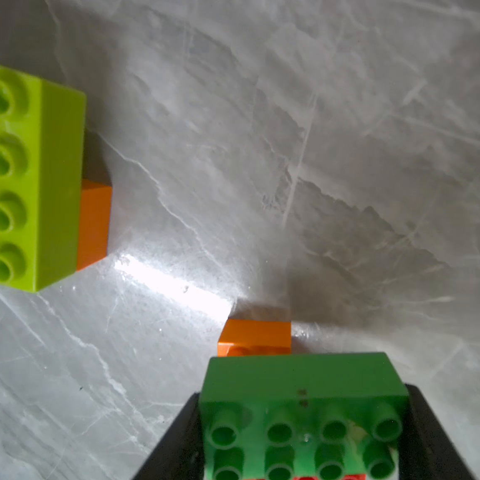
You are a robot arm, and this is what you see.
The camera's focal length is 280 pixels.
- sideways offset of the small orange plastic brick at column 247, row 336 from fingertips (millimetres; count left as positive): +15
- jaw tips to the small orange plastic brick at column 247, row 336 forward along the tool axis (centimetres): 3.1
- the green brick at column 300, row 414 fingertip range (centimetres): 1.4
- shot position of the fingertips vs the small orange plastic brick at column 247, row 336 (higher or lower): lower
